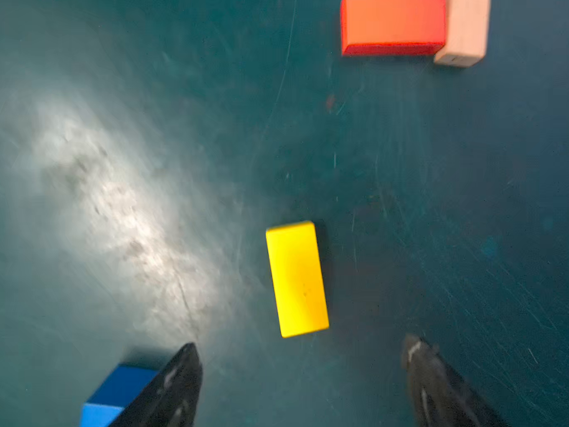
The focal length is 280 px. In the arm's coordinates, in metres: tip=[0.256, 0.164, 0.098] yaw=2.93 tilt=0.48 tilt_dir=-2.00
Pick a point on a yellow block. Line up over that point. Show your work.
Yellow block: pixel (298, 279)
Where the gripper would land: (291, 305)
Error right in the picture ≈ 0.004 m
Error up in the picture ≈ 0.014 m
Picture right, in the arm's axes = (cos(yaw), sin(yaw)) = (cos(2.93), sin(2.93)) = (-0.978, 0.210)
Picture up, in the arm's axes = (-sin(yaw), cos(yaw)) = (-0.210, -0.978)
Move = error right * picture right + error up * picture up = 0.004 * (-0.978, 0.210) + 0.014 * (-0.210, -0.978) = (-0.007, -0.013) m
New position = tip + move = (0.256, 0.164) + (-0.007, -0.013) = (0.249, 0.151) m
Length of the move = sqrt((-0.007)^2 + (-0.013)^2) = 0.015 m
Already lined up (within 0.02 m)? 0.015 < 0.02, so yes
